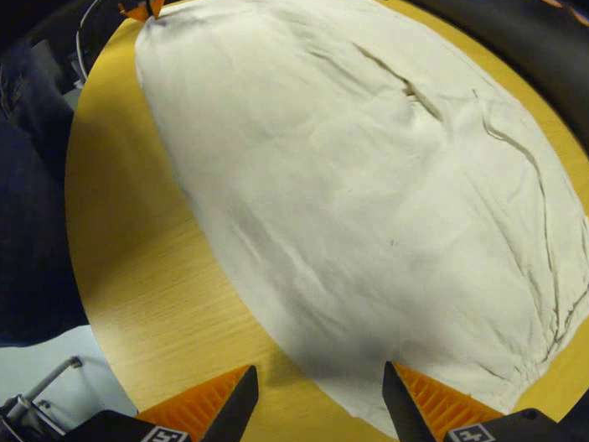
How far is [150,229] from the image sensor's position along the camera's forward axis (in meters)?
0.187

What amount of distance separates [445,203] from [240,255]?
0.176 meters

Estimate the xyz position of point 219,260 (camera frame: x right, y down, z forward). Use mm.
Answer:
(-52, 30, 179)

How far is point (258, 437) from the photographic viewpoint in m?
0.138

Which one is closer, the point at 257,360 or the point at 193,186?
the point at 257,360

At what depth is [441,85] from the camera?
0.260 m

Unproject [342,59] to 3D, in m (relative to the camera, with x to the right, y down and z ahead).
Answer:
(0.049, -0.222, 0.265)

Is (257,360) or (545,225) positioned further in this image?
(545,225)

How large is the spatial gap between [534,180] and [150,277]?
0.410m

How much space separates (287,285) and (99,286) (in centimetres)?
16.0

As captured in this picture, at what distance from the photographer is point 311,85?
243mm

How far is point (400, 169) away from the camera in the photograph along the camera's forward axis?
0.711 feet

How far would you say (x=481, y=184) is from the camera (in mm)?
218

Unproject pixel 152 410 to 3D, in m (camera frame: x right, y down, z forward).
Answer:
(-0.067, 0.090, 0.078)

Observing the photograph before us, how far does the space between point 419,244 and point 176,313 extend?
0.188m

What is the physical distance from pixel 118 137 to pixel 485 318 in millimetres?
383

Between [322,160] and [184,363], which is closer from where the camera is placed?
[184,363]

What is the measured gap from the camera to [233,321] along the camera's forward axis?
0.166m

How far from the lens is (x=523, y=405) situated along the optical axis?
0.127 m

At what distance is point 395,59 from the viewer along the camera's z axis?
270 millimetres

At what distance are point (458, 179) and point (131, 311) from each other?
1.015ft
